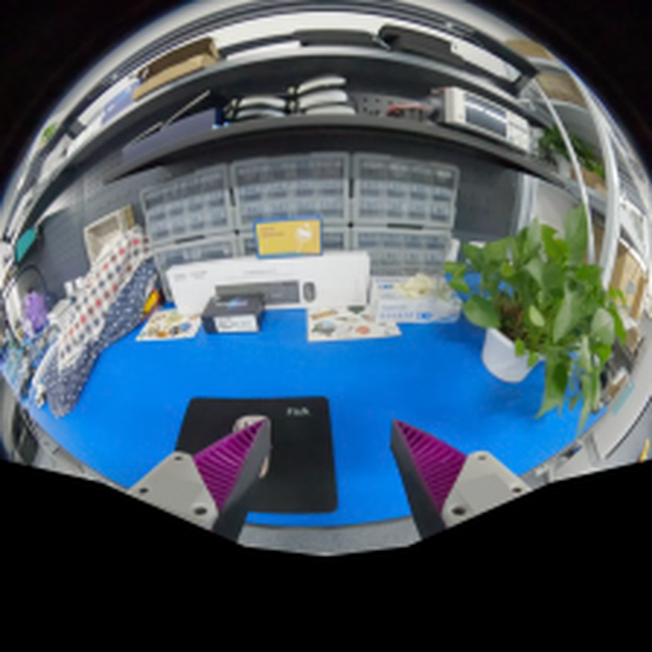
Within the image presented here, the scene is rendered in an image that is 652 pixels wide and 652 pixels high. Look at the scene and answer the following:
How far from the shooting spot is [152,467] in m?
0.295

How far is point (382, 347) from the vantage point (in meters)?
0.536

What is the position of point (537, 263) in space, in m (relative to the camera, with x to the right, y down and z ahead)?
(0.275, -0.081, 0.237)

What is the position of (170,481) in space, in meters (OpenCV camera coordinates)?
(-0.062, 0.062, 0.071)

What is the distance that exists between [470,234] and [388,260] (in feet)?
1.286

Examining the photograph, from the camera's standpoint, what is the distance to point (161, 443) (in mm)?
336

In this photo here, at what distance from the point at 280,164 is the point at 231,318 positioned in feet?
1.254

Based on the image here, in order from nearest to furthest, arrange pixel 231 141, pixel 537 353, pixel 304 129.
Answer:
pixel 537 353 < pixel 304 129 < pixel 231 141

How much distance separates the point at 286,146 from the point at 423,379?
0.712 m

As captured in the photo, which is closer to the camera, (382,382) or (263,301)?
(382,382)

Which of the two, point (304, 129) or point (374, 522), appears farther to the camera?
point (304, 129)

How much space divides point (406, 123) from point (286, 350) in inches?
20.52

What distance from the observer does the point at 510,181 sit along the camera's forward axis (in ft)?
2.063

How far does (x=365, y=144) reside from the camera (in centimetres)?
60.5

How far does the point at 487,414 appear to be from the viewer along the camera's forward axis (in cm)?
37.3

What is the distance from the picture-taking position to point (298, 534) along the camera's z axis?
804 millimetres

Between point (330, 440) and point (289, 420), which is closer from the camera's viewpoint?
point (330, 440)

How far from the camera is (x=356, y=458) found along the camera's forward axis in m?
0.338

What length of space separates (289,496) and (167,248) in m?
0.687

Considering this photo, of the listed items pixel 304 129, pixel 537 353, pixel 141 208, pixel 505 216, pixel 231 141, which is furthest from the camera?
pixel 505 216

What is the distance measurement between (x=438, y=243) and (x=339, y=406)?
51.7cm

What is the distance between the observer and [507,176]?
0.618 metres

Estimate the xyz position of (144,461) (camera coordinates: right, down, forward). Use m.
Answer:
(-0.314, 0.235, 0.299)
